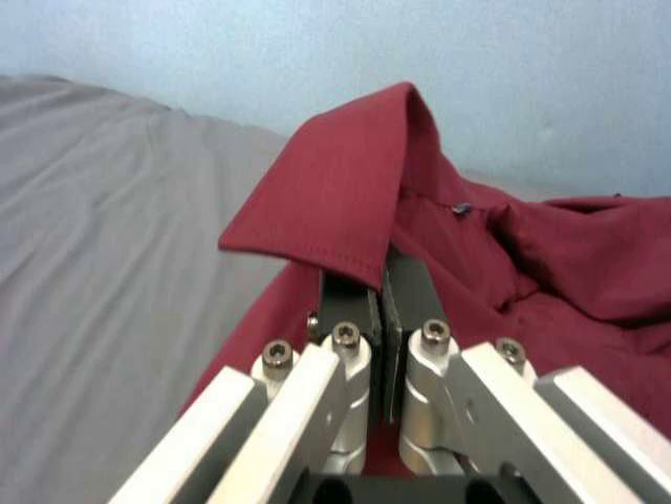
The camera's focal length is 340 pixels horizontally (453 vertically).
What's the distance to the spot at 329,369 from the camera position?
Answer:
77 mm or so.
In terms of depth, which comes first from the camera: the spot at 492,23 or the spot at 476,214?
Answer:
The spot at 476,214 is in front.
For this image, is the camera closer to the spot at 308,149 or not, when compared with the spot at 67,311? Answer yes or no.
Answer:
yes
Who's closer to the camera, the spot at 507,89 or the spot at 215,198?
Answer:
The spot at 215,198 is nearer the lens.
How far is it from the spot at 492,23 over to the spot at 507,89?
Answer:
Around 83 mm.
